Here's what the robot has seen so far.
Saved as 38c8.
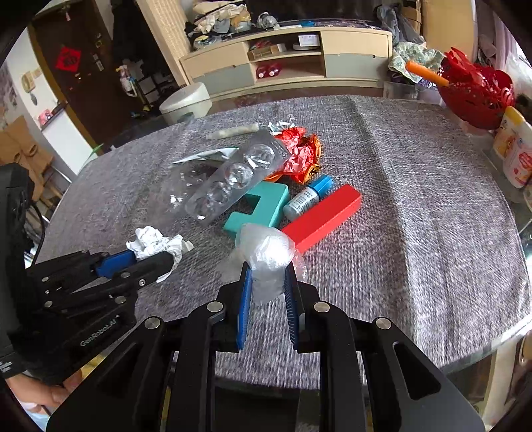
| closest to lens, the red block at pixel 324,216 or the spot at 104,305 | The spot at 104,305 |
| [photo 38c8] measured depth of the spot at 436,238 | 14.0 cm |
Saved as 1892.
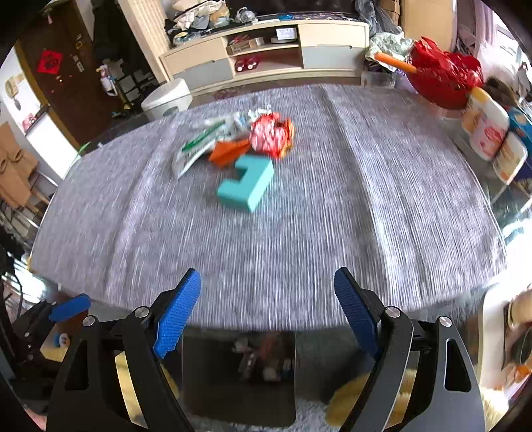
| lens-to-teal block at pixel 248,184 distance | 20.6 cm |
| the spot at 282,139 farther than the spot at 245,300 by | 5.2 cm |
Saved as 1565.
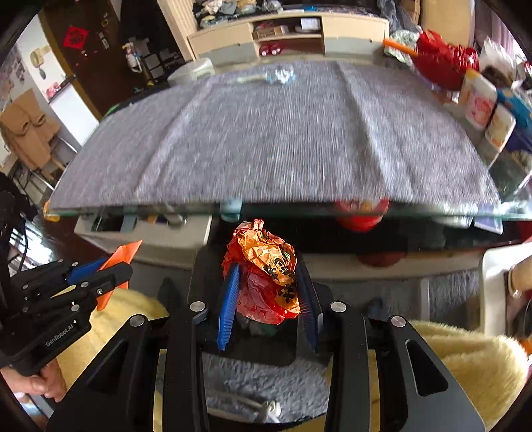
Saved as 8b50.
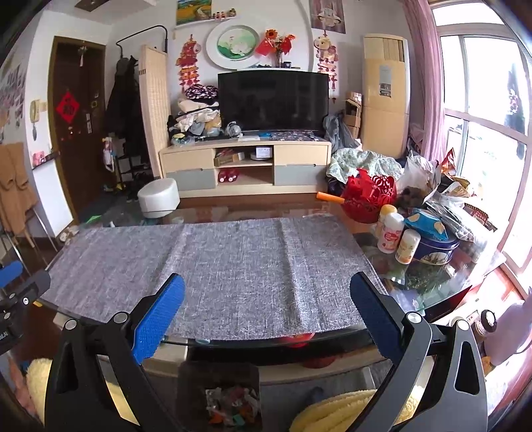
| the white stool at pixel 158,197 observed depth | 131.8 cm |
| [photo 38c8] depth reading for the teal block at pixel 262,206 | 17.9 cm |
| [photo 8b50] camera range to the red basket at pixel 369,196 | 58.9 cm |
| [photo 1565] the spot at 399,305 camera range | 43.3 cm |
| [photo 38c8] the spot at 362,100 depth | 28.7 cm |
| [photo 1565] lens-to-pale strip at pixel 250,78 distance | 34.7 cm |
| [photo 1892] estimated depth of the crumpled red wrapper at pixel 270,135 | 21.7 cm |
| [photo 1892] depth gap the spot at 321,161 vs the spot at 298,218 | 3.4 cm |
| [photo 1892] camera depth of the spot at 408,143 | 22.4 cm |
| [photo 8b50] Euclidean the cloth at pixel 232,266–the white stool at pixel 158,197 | 111.9 cm |
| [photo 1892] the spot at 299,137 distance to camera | 26.1 cm |
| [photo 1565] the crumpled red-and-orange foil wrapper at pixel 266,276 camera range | 11.5 cm |
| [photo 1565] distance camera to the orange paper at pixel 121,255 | 14.8 cm |
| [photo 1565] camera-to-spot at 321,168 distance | 20.8 cm |
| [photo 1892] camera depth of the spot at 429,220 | 16.5 cm |
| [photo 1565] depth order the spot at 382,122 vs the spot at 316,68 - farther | The spot at 316,68 |
